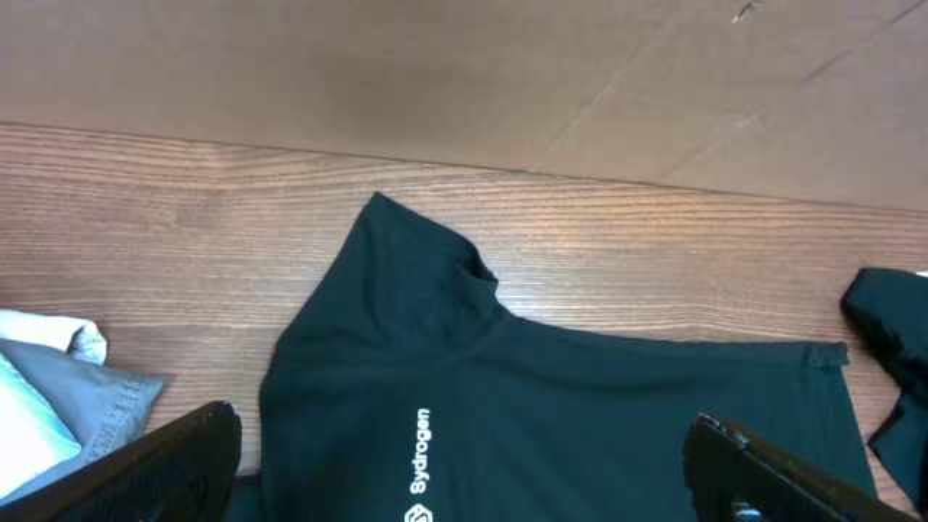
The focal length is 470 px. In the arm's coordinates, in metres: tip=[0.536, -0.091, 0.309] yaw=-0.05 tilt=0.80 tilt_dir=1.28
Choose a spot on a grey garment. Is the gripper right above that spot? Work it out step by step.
Grey garment: at (102, 398)
Going straight down, the gripper lands at: (372, 419)
Gap right in the image ≈ -0.178 m
Gap up in the image ≈ 0.012 m
Image right, in the arm's axes = (cos(yaw), sin(yaw)) = (cos(-0.05), sin(-0.05)) = (0.999, -0.050)
Image up, in the arm's axes = (-sin(yaw), cos(yaw)) = (0.050, 0.999)
Move = gap right * image right + gap up * image up = -0.178 * (0.999, -0.050) + 0.012 * (0.050, 0.999) = (-0.177, 0.021) m
New position = tip + move = (0.536, -0.091) + (-0.177, 0.021) = (0.359, -0.070) m
Distance to move = sqrt((-0.177)^2 + 0.021^2) = 0.178 m
Lined up (within 0.02 m)? 0.178 >= 0.02, so no
